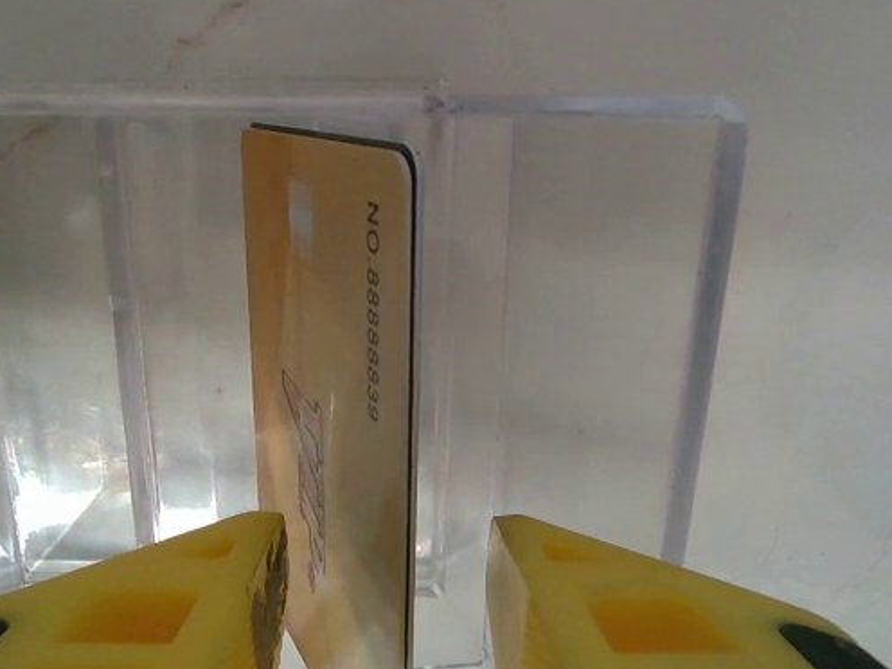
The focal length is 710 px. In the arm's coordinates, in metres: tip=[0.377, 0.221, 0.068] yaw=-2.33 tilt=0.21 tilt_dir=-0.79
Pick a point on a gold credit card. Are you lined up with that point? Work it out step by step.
Gold credit card: at (328, 383)
Going straight down, the gripper lands at: (388, 545)
Gap right in the picture ≈ -0.008 m
Gap up in the picture ≈ 0.021 m
Picture right, in the arm's axes = (cos(yaw), sin(yaw)) = (cos(-2.33), sin(-2.33)) = (-0.688, -0.725)
Picture up, in the arm's axes = (-sin(yaw), cos(yaw)) = (0.725, -0.688)
Move = gap right · picture right + gap up · picture up = -0.008 · (-0.688, -0.725) + 0.021 · (0.725, -0.688) = (0.021, -0.009) m
Goal = tip + move = (0.377, 0.221) + (0.021, -0.009) = (0.398, 0.212) m
Length of the move = √(0.021² + (-0.009)²) = 0.023 m
Lined up (within 0.02 m)? 0.023 ≥ 0.02, so no
